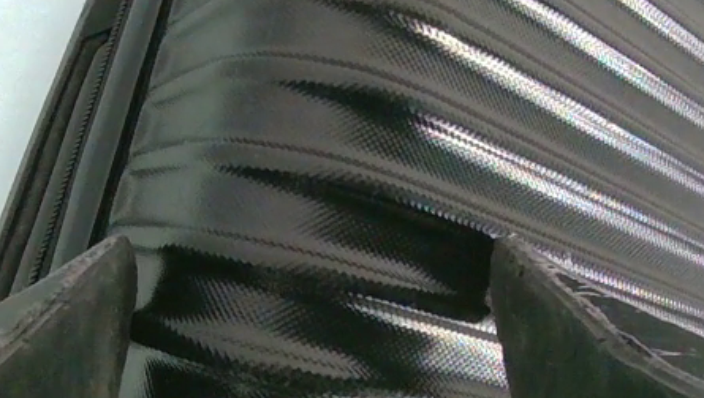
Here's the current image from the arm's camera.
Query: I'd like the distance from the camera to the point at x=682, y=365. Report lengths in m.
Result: 0.081
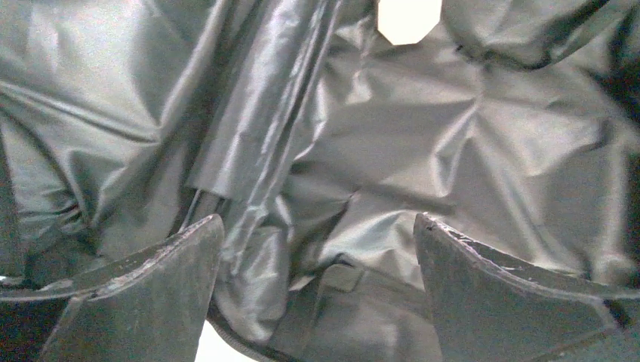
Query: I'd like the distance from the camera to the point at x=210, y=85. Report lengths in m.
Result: 0.302
